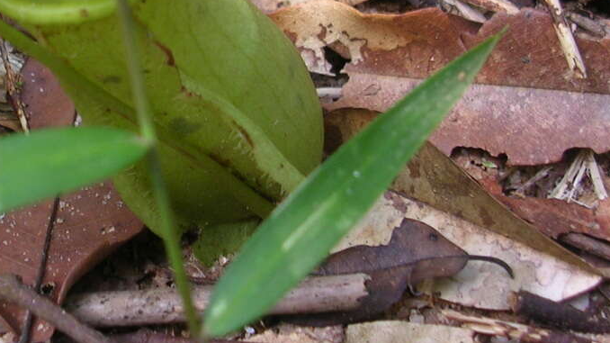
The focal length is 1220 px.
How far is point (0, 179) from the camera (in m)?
0.164
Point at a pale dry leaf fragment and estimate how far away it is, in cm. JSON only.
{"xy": [502, 88], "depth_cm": 27.9}
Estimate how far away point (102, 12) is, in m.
0.198
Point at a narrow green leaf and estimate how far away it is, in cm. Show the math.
Pixel: (335, 197)
Opposite edges: (203, 331), (497, 35)
Size in the image = sqrt((497 - 203)^2 + (331 - 35)^2) = 417 px
True size: about 6.5 cm
Depth = focal length * true size / size in the image = 1220 * 6.5 / 417 = 19.0 cm
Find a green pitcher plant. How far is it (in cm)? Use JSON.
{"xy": [80, 23], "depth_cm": 20.1}
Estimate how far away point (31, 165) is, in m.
0.166
